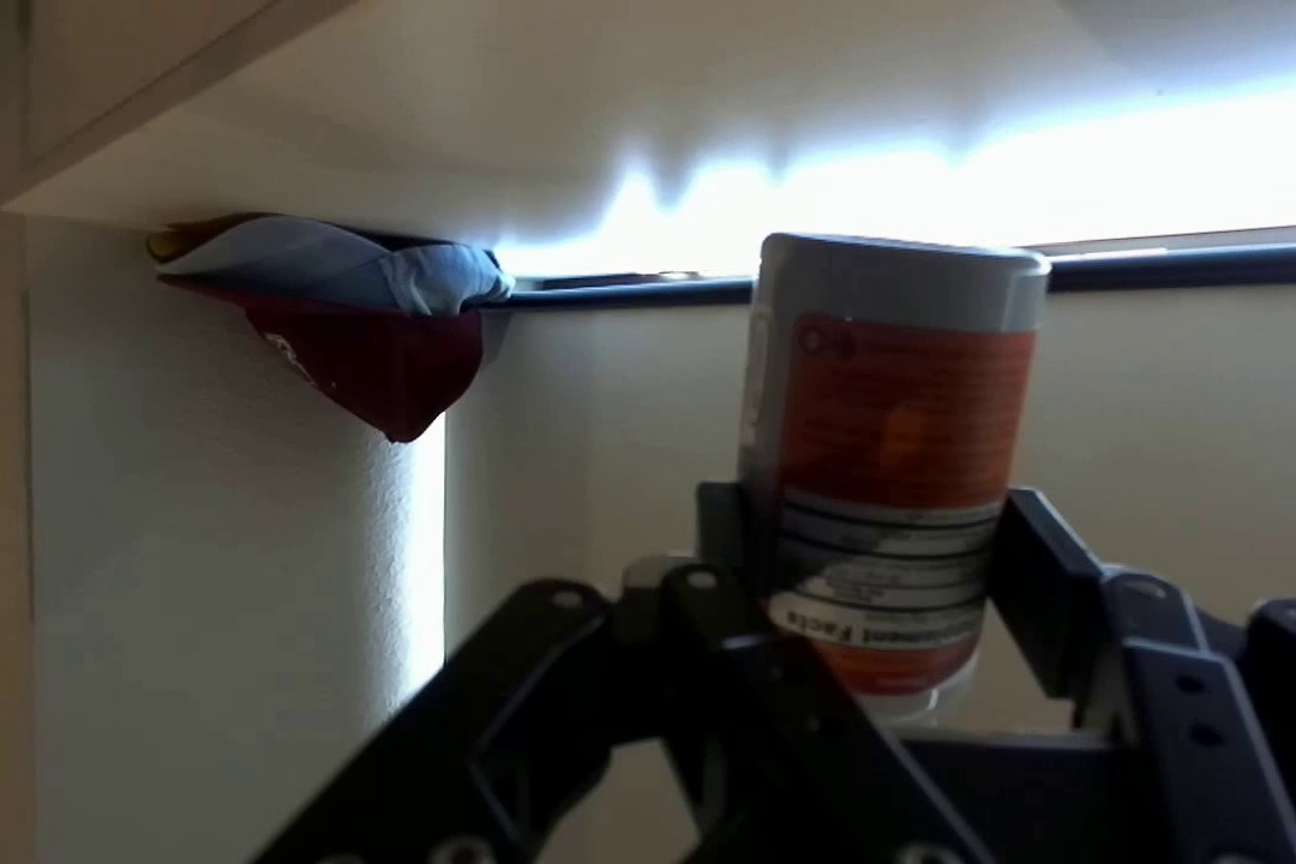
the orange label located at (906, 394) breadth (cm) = 3.7
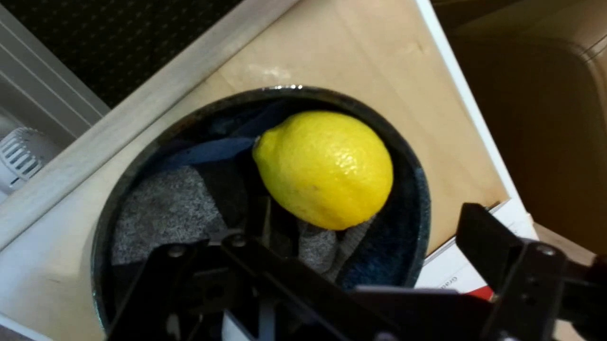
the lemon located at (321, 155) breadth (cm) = 6.4
